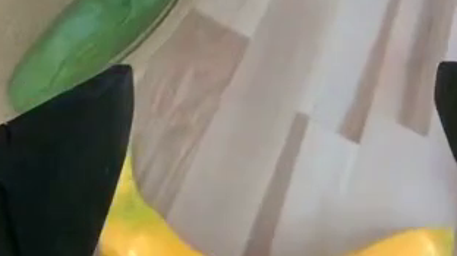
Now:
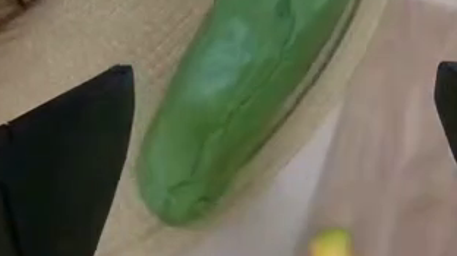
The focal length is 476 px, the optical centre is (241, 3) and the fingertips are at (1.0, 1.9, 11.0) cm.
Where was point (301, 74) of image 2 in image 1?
[126, 44]
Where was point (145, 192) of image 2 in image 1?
[13, 92]
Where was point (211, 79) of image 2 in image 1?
[72, 34]
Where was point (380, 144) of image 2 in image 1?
[162, 93]
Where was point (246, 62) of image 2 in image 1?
[96, 28]
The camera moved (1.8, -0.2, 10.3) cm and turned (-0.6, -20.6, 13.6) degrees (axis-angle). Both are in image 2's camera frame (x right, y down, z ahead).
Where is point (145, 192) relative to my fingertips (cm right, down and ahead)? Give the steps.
Same point in image 1: (13, 92)
Lens distortion: small
Without the rotation = (13, 92) rotated by (0.6, 20.6, -13.6) degrees = (222, 107)
Shift in y = 107 - 192 = -85 px
Pixels from centre = 107 - 3 = 104 px
Depth = (focal length · move down - pixels from centre · move ahead) / shift = (476 · (-0.2) - 104 · 10.3) / (-85) = (-95.2 - 1071.2) / (-85) = -1166.4 / (-85) = 13.7 cm
Right of the camera = (x - centre x) · depth / focal length = (145 - 241) · 13.7 / 476 = -2.8 cm
Down from the camera = (y - centre y) · depth / focal length = (192 - 3) · 13.7 / 476 = 5.4 cm
From the fingertips = (right, down, depth) - fingertips = (-2.8, 5.4, 13.7) - (1.0, 1.9, 11.0) = (-3.8, 3.5, 2.7) cm
If I closed now, would that point be between the fingertips? no
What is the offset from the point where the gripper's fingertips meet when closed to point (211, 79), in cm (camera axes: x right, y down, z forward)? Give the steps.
Same point in image 1: (72, 34)
Lens distortion: small
Without the rotation = (72, 34) rotated by (0.6, 20.6, -13.6) degrees = (259, 44)
Shift in x = 259 - 211 = 48 px
Pixels from centre = 259 - 241 = 18 px
Depth = (focal length · move right - pixels from centre · move ahead) / shift = (476 · 1.8 - 18 · 10.3) / 48 = (856.8 - 185.4) / 48 = 671.4 / 48 = 14.0 cm
Right of the camera = (x - centre x) · depth / focal length = (211 - 241) · 14.0 / 476 = -0.9 cm
Down from the camera = (y - centre y) · depth / focal length = (79 - 3) · 14.0 / 476 = 2.2 cm
From the fingertips = (right, down, depth) - fingertips = (-0.9, 2.2, 14.0) - (1.0, 1.9, 11.0) = (-1.9, 0.3, 3.0) cm
If I closed now, would that point be between the fingertips? no
